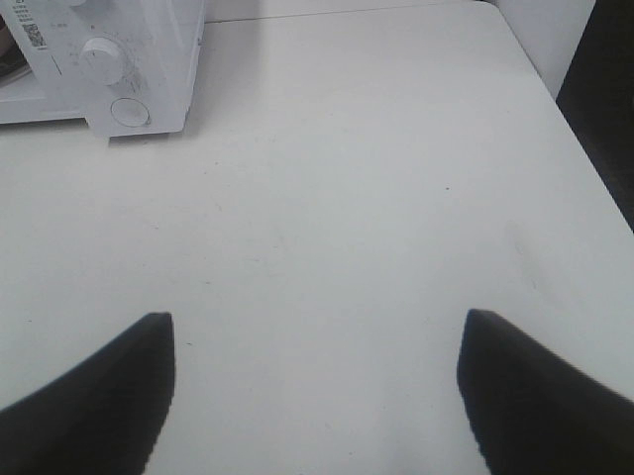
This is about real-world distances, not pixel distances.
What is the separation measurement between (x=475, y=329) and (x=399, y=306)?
29.0cm

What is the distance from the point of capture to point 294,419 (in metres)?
0.345

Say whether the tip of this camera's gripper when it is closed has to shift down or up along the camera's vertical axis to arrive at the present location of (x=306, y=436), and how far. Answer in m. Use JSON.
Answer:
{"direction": "down", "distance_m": 0.117}

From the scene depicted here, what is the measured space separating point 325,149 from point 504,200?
0.182 m

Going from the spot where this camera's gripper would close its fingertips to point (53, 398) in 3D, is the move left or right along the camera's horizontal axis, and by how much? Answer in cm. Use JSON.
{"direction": "left", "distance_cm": 4.2}

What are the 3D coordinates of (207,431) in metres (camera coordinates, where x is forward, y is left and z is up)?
(0.343, 0.075, -0.147)

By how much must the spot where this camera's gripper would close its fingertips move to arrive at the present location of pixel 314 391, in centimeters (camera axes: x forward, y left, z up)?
(23.5, 0.2, -9.3)

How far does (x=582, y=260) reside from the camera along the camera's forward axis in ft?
1.364

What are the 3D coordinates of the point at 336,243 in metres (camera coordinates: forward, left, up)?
(0.438, -0.017, -0.023)

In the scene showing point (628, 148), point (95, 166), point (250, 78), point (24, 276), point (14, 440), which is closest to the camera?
point (14, 440)

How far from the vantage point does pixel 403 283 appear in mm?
409

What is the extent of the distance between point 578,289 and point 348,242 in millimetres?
188

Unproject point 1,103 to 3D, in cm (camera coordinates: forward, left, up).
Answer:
(48.6, 30.7, 11.2)

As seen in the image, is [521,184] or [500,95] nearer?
[521,184]

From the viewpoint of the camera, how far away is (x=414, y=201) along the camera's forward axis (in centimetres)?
46.5

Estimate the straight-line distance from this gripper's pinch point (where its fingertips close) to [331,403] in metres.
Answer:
0.250

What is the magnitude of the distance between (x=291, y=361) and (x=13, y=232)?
0.973ft

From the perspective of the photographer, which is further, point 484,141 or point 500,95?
point 500,95

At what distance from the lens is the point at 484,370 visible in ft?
0.349

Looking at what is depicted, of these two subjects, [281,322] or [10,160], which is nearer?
[281,322]

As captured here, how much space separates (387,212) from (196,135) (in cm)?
22.9

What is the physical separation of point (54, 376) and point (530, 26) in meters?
0.609

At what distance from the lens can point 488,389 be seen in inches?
4.13

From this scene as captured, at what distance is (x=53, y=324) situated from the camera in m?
0.403

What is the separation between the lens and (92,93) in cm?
47.5

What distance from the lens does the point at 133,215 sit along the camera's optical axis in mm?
471

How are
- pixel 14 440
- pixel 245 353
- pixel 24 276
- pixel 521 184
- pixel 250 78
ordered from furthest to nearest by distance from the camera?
pixel 250 78
pixel 521 184
pixel 24 276
pixel 245 353
pixel 14 440
